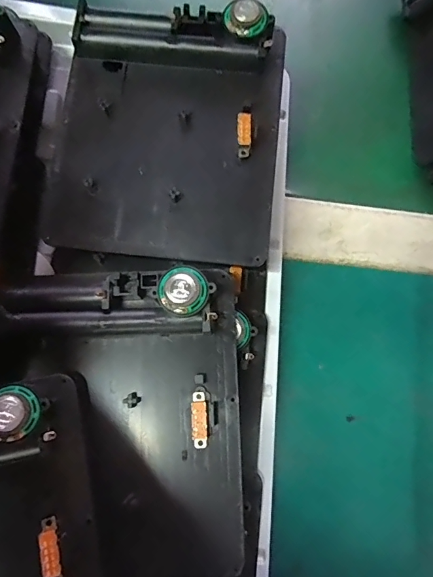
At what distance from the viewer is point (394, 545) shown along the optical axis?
219 millimetres

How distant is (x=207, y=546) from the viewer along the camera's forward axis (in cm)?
16.8

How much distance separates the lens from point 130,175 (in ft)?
0.664

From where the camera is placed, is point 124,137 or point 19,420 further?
point 124,137

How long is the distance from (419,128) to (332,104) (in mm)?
60

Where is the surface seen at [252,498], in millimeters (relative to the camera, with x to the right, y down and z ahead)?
(17, 102, 191)

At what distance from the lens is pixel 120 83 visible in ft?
0.695

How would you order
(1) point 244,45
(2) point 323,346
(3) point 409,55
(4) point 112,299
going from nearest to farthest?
(4) point 112,299
(1) point 244,45
(2) point 323,346
(3) point 409,55

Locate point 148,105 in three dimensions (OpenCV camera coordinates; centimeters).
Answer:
(-3.6, -9.5, 21.1)

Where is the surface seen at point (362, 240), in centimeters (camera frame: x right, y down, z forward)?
(9.1, -3.0, 25.3)

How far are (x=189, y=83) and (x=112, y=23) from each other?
4.9cm

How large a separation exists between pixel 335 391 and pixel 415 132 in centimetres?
18.5

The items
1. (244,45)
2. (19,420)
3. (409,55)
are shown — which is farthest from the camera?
(409,55)

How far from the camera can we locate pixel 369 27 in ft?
0.976

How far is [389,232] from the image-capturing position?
25.6cm

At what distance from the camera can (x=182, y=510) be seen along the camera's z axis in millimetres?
173

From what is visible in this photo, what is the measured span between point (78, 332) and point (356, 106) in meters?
0.240

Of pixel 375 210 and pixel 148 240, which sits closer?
pixel 148 240

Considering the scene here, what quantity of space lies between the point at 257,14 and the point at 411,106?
0.466 feet

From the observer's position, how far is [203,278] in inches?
6.93

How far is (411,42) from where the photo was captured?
284mm

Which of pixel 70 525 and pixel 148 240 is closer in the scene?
pixel 70 525

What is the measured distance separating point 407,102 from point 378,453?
9.18 inches
